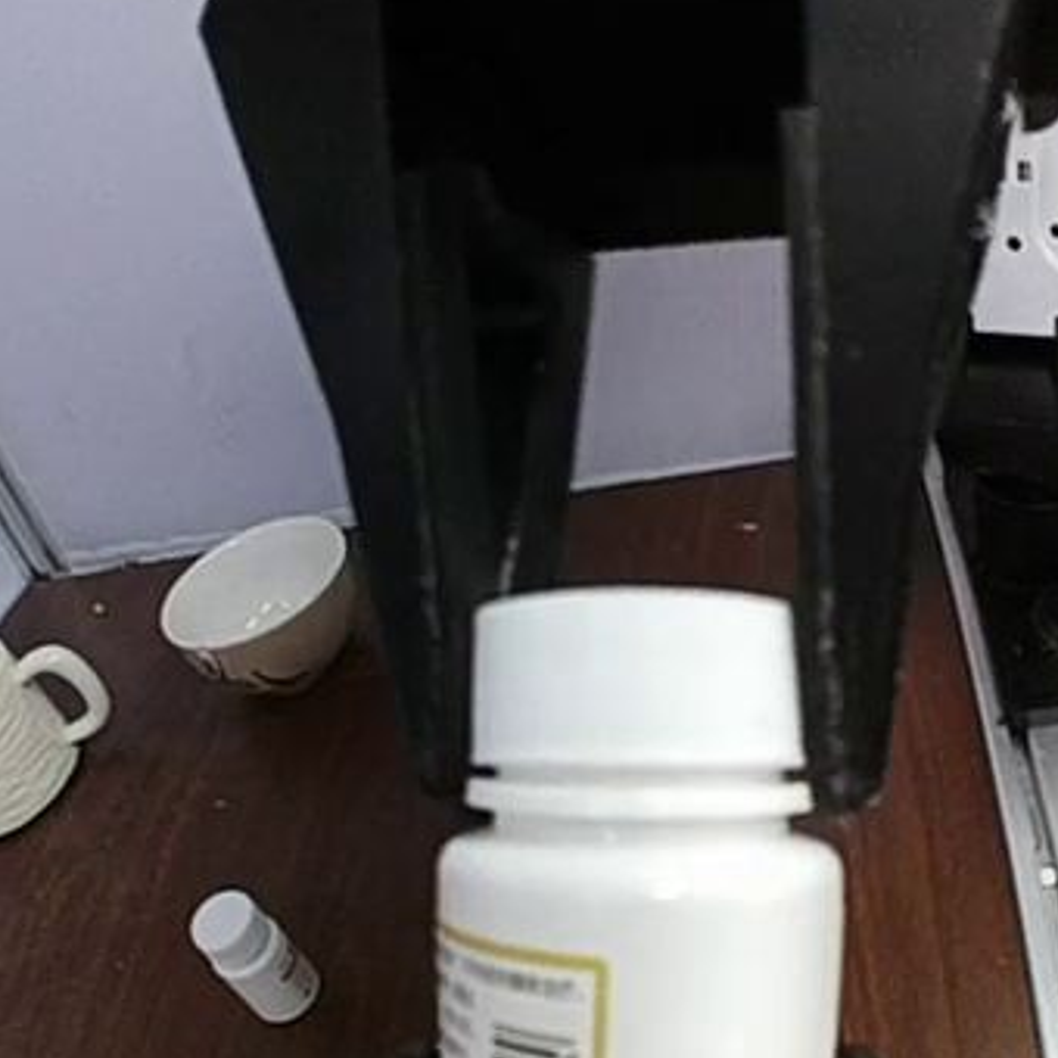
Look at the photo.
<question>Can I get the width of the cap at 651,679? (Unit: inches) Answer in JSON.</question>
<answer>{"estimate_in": 0.5}</answer>
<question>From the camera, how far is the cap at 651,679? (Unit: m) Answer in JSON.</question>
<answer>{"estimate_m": 0.073}</answer>
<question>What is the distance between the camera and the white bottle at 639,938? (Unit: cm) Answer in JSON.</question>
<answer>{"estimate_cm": 6.8}</answer>
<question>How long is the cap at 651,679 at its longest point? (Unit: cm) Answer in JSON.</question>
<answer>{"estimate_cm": 2.4}</answer>
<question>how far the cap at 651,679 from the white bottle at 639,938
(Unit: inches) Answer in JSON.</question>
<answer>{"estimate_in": 0.7}</answer>
